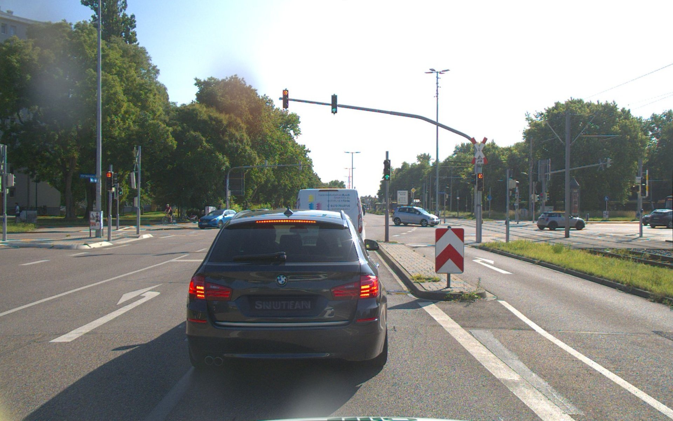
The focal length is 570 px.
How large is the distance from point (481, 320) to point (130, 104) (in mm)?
54124

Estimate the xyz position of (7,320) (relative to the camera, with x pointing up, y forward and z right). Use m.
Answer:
(-1.50, 7.91, -4.67)

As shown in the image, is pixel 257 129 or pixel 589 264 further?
pixel 257 129

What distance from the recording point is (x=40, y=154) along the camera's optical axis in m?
54.5

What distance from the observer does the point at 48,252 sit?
20.8 metres

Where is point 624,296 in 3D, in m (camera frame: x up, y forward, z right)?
(-1.56, 10.33, 5.14)

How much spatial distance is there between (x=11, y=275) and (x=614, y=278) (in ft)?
45.8

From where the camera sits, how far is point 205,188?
6130 cm

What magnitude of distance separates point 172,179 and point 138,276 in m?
46.4

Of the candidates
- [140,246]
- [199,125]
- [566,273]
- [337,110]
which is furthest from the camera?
[199,125]

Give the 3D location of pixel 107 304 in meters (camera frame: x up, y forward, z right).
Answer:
(-1.49, 9.07, -3.77)

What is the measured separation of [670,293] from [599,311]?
2451 millimetres

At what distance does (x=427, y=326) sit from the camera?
731 cm

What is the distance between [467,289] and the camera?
9.74m

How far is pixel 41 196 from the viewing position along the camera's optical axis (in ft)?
232

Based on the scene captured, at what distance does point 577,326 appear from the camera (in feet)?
25.0

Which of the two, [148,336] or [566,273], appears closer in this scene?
[148,336]

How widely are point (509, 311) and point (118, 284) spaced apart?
7.69m

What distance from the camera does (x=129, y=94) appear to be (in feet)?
172

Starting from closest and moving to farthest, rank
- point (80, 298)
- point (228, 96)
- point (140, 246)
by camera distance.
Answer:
point (80, 298) < point (140, 246) < point (228, 96)

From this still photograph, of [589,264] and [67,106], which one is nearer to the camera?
[589,264]

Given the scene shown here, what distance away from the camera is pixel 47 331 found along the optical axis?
23.7 ft

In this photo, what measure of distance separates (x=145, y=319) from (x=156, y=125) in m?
47.4
